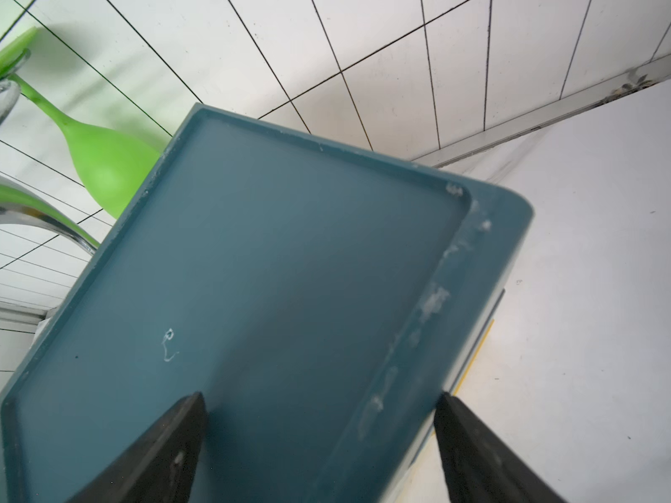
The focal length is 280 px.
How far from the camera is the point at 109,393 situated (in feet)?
0.40

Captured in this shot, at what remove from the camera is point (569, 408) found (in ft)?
0.74

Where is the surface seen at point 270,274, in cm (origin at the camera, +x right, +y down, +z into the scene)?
(-2.5, 0.8, 10.6)

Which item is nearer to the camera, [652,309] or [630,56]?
[652,309]

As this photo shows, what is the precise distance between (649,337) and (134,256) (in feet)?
1.18

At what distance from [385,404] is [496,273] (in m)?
0.04

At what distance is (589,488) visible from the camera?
0.21m

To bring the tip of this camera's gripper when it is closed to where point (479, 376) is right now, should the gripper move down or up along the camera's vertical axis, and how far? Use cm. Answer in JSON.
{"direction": "down", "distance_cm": 5.2}

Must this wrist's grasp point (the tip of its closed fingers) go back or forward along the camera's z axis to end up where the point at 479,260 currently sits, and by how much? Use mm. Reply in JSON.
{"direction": "back", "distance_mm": 22}

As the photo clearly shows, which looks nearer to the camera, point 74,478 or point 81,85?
point 74,478

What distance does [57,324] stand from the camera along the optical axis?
15.3 centimetres

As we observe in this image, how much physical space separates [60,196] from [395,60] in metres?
0.47

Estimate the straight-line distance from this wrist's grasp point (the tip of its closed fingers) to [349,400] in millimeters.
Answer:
23

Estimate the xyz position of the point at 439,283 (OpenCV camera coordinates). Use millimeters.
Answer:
(27, 8, 75)

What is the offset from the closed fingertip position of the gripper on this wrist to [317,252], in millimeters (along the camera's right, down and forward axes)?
(-3, -51, 5)

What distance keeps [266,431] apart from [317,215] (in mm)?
68

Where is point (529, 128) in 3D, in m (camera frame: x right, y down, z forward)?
(0.220, -0.132, 0.334)

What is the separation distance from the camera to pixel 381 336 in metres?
0.08

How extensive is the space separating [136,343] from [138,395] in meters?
0.02

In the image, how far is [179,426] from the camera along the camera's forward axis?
0.08 m

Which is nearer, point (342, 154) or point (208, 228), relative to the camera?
point (342, 154)

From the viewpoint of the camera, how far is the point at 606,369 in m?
0.23

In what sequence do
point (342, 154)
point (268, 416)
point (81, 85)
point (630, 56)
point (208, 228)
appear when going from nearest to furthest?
point (268, 416)
point (342, 154)
point (208, 228)
point (81, 85)
point (630, 56)

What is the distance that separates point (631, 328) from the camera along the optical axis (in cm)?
23.1

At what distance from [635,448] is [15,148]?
64.1 cm

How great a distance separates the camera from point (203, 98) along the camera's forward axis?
0.948ft

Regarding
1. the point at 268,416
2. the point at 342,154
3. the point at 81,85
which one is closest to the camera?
the point at 268,416
